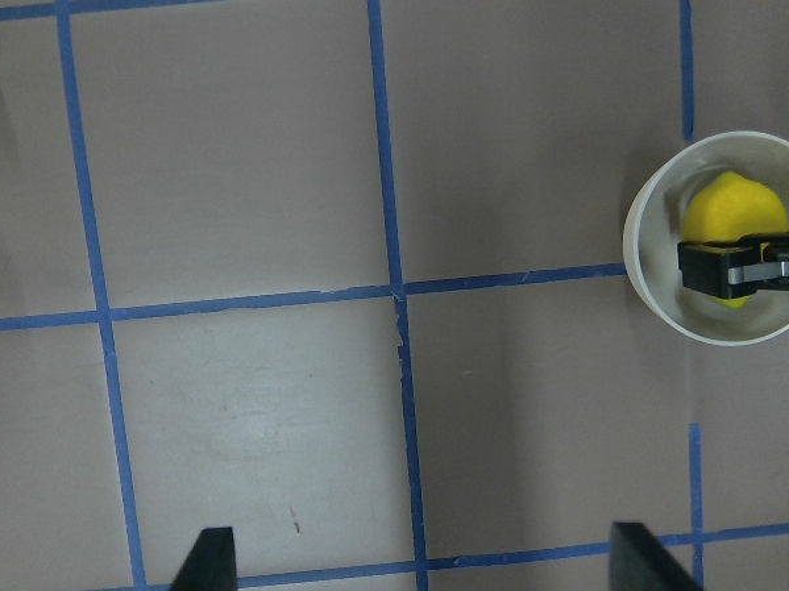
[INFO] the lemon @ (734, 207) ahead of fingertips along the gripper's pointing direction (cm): 29
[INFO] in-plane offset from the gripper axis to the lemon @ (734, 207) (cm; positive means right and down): (+25, -11)
